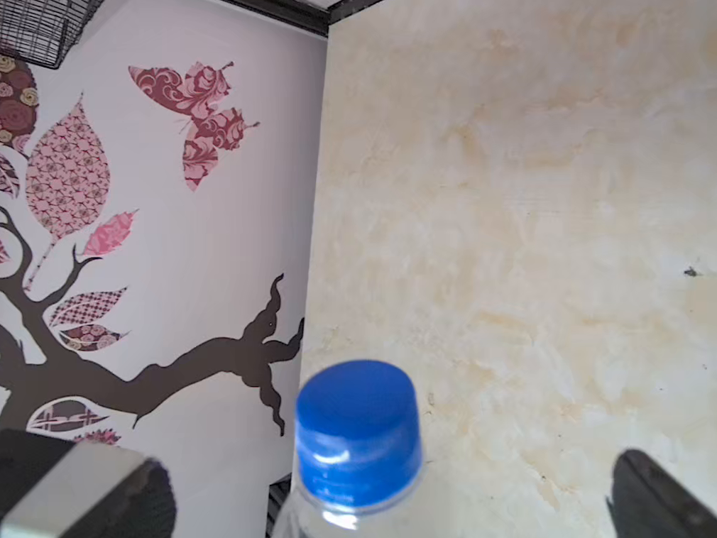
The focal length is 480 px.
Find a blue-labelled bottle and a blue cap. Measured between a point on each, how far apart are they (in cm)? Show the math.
Blue-labelled bottle: pixel (352, 513), depth ≈ 10.8 cm
Blue cap: pixel (357, 438), depth ≈ 10.3 cm
Offset in the image plane ≈ 1.8 cm
Depth offset = 10.8 - 10.3 = 0.5 cm
Total distance = √(offset in the image plane² + depth offset²) = √(1.8² + 0.5²) = 1.9 cm
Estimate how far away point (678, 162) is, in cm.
34.7
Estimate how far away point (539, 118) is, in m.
0.443
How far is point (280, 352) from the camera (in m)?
0.800
